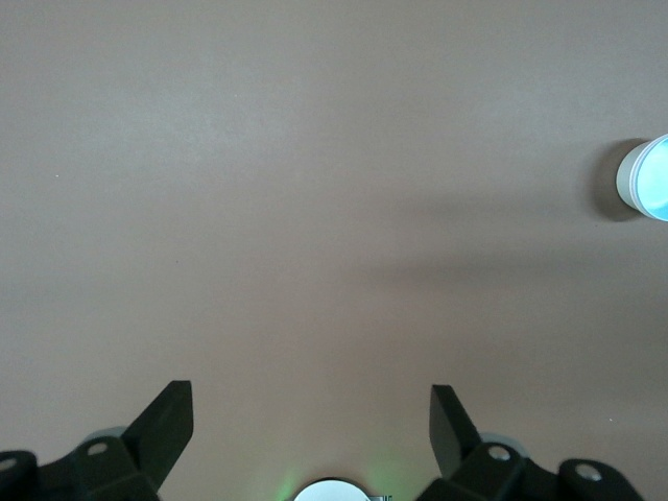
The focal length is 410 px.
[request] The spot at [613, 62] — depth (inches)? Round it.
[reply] 22 inches
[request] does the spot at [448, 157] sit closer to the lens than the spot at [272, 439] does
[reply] yes
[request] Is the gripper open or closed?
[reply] Open, fingers wide apart
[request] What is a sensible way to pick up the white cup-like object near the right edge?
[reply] Grip it gently by its sides so that it isn't crushed or tipped over.
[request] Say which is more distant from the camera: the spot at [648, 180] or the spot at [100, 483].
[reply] the spot at [648, 180]
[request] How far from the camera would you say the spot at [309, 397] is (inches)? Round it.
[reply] 26 inches
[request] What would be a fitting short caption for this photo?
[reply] Robot gripper above a mostly bare surface
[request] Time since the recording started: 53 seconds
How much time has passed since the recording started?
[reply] 53 seconds have passed since the recording started.
